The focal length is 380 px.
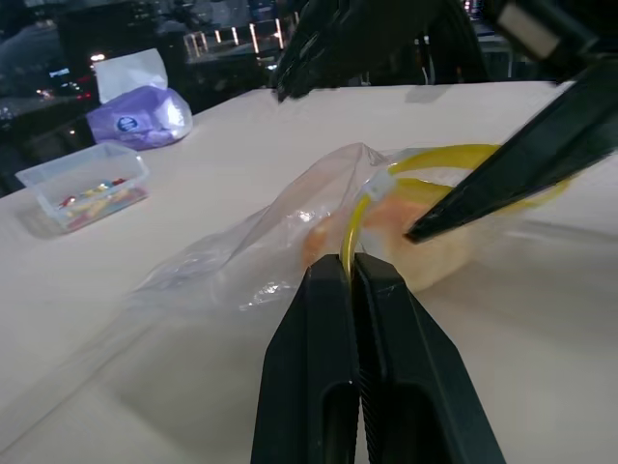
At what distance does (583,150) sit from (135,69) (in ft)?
1.964

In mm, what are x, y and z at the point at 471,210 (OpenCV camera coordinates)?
(41, -6, 94)

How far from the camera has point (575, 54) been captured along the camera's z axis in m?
0.102

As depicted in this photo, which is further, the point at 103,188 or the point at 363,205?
the point at 103,188

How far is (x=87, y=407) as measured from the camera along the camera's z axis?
0.180 m

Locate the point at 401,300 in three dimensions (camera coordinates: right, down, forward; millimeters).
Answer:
(18, 13, 72)

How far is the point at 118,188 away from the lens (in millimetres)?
377

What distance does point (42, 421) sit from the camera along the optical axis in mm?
178

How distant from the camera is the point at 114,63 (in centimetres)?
54.8

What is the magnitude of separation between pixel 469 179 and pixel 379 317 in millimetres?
49

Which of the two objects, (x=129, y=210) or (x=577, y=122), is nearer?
(x=577, y=122)

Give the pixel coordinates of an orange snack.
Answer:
(430,246)

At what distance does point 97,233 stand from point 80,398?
0.196 meters

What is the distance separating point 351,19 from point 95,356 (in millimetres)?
211

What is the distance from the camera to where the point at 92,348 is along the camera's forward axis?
0.699 feet

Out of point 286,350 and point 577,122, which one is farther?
point 577,122

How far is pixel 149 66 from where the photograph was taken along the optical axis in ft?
1.788

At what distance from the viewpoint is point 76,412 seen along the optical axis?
17.9 centimetres

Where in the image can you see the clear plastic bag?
(262, 251)
